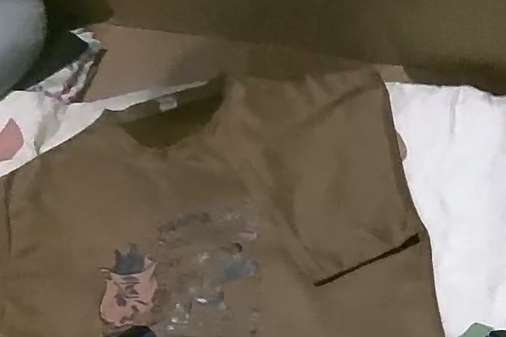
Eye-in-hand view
How much is the width of the short brown sleeve at (316, 148)? -> Approximately 17.2 cm
Tell me how far it is between the brown cotton T-shirt at (251, 225) and the short brown sleeve at (316, 148). -> Approximately 11.6 cm
How far does the short brown sleeve at (316, 148) lie from the point of view of this shot? -> Approximately 66.5 cm
At what distance from the camera does the brown cotton T-shirt appear? -> Approximately 64.1 cm
